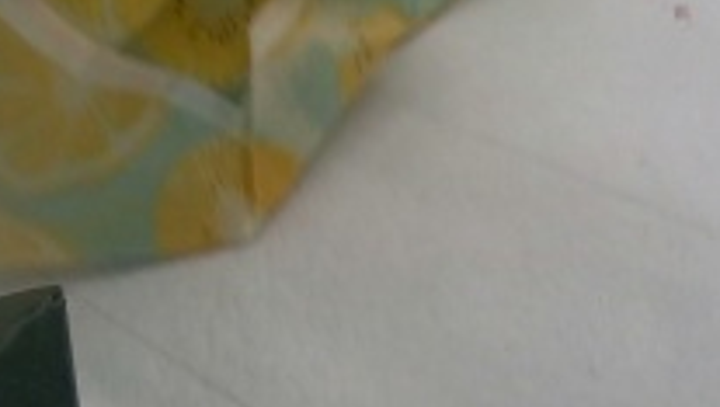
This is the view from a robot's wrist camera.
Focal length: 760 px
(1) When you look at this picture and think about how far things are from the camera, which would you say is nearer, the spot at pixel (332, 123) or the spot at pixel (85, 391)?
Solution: the spot at pixel (85, 391)
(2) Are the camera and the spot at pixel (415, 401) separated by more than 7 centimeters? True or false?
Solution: true
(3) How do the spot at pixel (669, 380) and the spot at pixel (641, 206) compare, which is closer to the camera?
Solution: the spot at pixel (669, 380)
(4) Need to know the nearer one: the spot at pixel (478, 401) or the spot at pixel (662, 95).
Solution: the spot at pixel (478, 401)
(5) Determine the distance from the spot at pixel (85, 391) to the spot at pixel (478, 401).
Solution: around 8.7 centimeters
